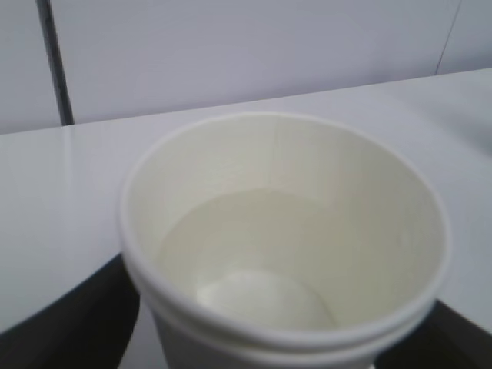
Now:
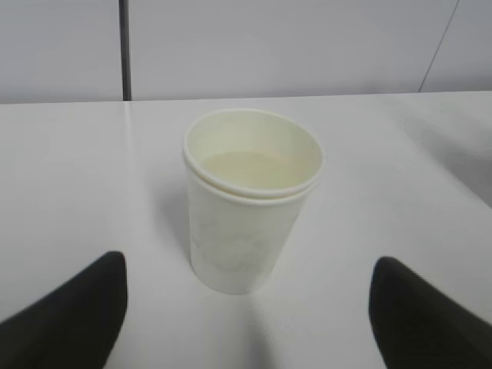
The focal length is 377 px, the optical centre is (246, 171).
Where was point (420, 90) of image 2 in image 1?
[436, 72]
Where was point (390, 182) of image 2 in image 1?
[453, 196]
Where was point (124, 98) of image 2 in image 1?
[62, 122]
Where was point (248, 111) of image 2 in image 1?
[253, 116]
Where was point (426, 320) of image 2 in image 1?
on the gripper
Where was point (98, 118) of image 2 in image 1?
[22, 156]
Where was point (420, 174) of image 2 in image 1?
[486, 179]
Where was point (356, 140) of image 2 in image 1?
[385, 142]
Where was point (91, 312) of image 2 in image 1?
on the gripper
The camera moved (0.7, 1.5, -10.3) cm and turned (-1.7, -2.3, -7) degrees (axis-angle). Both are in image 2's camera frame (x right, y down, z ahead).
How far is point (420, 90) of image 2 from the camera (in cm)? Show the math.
Match in image 1: (436, 72)
Lens distortion: small
Without the rotation = (436, 72) rotated by (1.7, 2.3, 7) degrees = (469, 83)
Parallax in x = 469 − 420 = 49 px
Pixels from centre = 469 − 246 = 223 px
Depth = (focal length × move right − pixels from centre × move ahead) ÷ parallax = (377 × 0.7 − 223 × (-10.3)) ÷ 49 = (263.9 − (-2296.9)) ÷ 49 = 2560.8 ÷ 49 = 52.3 cm
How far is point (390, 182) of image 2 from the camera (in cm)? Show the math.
Match in image 1: (453, 196)
Lens distortion: small
Without the rotation = (453, 196) rotated by (1.7, 2.3, 7) degrees = (469, 212)
Parallax in x = 469 − 390 = 79 px
Pixels from centre = 469 − 246 = 223 px
Depth = (focal length × move right − pixels from centre × move ahead) ÷ parallax = (377 × 0.7 − 223 × (-10.3)) ÷ 79 = (263.9 − (-2296.9)) ÷ 79 = 2560.8 ÷ 79 = 32.4 cm
